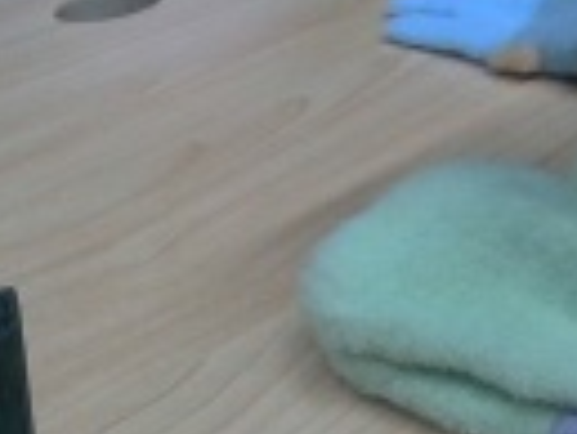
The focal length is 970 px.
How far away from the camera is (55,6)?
47.8cm

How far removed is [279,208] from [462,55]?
114mm

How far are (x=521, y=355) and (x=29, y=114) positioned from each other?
24.3 cm

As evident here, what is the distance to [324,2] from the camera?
428mm

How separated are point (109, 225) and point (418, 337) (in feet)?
0.413

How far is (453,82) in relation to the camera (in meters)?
0.335

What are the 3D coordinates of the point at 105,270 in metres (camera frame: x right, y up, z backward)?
(-0.047, -0.014, -0.260)

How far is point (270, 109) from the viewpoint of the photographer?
33.7 cm

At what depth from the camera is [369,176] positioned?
0.284 m

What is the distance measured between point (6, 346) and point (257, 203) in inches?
7.57

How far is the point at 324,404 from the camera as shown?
0.654 ft

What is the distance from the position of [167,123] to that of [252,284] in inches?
4.43

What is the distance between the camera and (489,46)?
337 mm

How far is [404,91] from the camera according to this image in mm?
333

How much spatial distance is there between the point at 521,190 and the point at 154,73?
0.666 feet

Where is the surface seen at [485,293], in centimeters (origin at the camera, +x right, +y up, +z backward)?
(3.9, -1.5, -18.7)

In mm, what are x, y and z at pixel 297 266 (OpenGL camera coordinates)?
(3, -13, -248)

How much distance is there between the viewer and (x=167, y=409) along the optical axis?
0.678 feet
